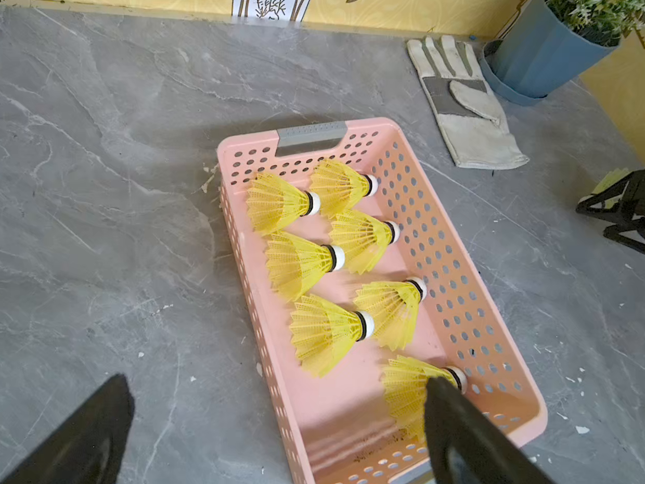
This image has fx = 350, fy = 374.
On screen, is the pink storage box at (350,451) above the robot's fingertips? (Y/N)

N

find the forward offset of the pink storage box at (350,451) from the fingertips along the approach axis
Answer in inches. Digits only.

5

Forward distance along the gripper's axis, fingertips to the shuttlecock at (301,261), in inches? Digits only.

8

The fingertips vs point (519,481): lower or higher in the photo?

higher

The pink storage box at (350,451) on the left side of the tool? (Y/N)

N

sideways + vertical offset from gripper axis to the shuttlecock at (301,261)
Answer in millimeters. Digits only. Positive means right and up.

29, -110

